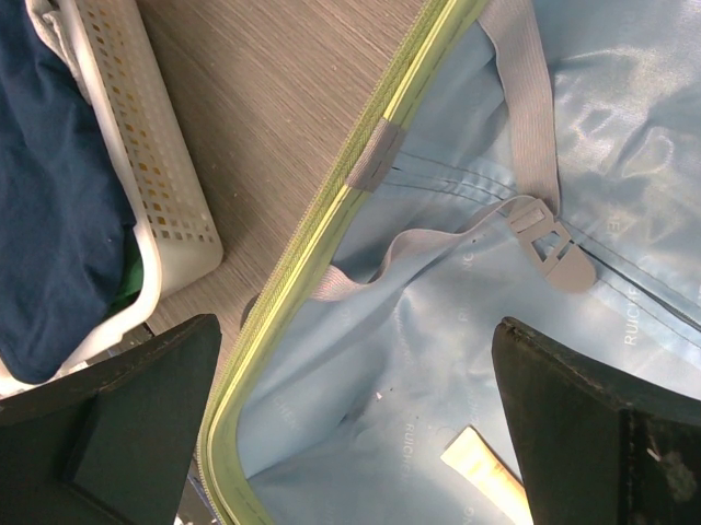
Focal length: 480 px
1. Range to the spot at <600, 394>?
approximately 0.083 meters
2. I'm trying to tell which is farther from the camera, the spot at <409, 132> or the spot at <290, 331>.
the spot at <290, 331>
3. How far is the spot at <456, 259> from where the picture was taken?
approximately 0.289 meters
4. Between the spot at <172, 502> and the spot at <677, 385>, what's closest to the camera?
the spot at <172, 502>
5. What is the distance between the spot at <367, 485> and the spot at <290, 331>, measured point to point?
approximately 0.134 meters
6. So how far away from us is the spot at <367, 485> in this picture?
approximately 0.311 meters
7. Could you tell me how far apart the spot at <172, 502> and the spot at <600, 394> really are?
approximately 0.100 meters
